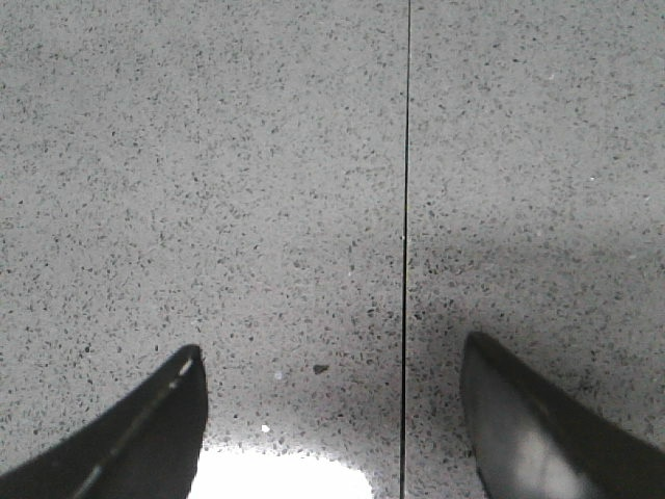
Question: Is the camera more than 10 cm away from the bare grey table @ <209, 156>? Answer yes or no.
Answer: yes

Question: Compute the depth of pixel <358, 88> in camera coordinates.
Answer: ~29.8 cm

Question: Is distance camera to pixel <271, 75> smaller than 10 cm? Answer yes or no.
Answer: no

